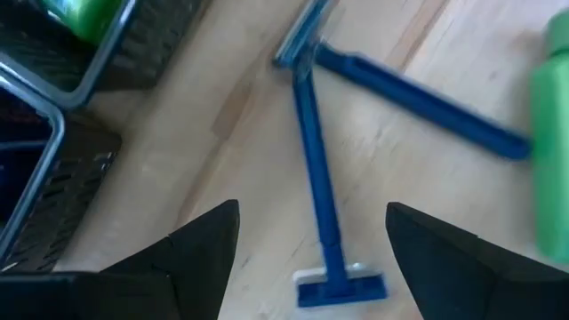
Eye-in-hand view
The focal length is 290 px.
(1) The gripper tips — how far from the bright green bottle at pixel (549, 81)? No need to be exact. Tell me briefly.
Solution: The fingertips are 4 inches from the bright green bottle at pixel (549, 81).
